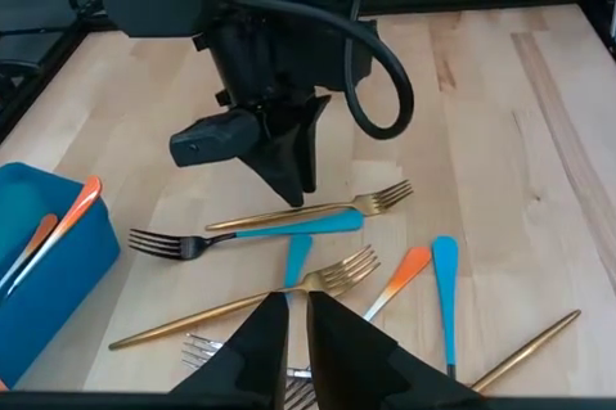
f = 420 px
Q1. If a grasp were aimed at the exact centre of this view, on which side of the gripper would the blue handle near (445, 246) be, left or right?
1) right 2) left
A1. 1

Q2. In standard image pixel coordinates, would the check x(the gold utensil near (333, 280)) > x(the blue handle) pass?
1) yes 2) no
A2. 2

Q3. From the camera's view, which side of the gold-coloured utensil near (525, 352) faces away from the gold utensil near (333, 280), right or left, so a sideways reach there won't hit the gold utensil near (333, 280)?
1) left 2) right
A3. 2

